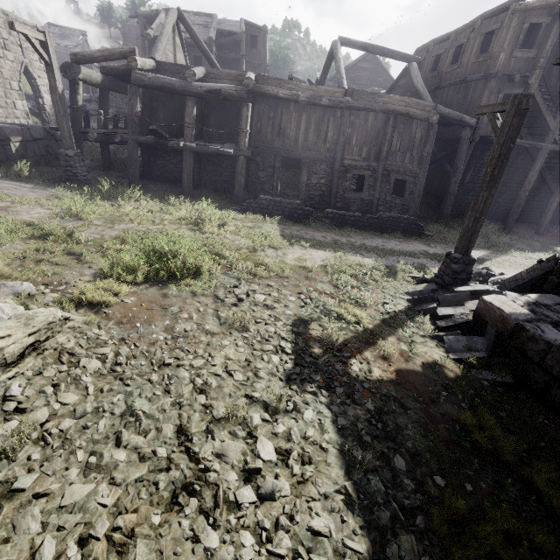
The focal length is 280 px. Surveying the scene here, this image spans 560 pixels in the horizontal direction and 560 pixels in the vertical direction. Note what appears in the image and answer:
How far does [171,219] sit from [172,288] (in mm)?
4436

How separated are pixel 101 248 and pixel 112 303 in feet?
7.72

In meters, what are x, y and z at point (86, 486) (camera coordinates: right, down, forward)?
(-1.81, 1.92, 2.61)

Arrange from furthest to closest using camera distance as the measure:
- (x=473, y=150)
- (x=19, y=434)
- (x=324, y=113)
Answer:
(x=473, y=150) > (x=324, y=113) > (x=19, y=434)

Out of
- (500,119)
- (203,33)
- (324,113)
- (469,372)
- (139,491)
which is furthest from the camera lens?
(203,33)

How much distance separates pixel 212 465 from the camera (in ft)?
9.69

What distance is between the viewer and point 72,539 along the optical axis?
230cm

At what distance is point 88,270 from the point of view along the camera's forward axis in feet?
19.0

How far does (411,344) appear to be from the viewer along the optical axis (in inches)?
217

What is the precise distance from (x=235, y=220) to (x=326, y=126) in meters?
7.75

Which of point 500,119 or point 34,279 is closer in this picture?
point 34,279

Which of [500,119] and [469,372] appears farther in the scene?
[500,119]

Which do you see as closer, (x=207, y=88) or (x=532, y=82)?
(x=207, y=88)

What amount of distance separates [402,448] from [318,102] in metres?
14.8

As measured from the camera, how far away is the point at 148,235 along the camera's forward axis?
7.54 m

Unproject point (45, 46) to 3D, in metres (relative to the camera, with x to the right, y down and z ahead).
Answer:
(-7.86, -7.83, 9.41)

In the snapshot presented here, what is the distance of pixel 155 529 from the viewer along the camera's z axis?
7.99 ft

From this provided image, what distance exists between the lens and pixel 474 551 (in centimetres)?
258

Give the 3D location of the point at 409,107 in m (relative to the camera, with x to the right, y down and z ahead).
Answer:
(6.49, -8.69, 14.08)

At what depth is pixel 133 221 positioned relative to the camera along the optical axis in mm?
8344

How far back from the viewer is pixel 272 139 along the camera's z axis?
14.2 metres

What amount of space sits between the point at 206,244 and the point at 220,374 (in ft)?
15.0

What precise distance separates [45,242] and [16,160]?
6804 millimetres
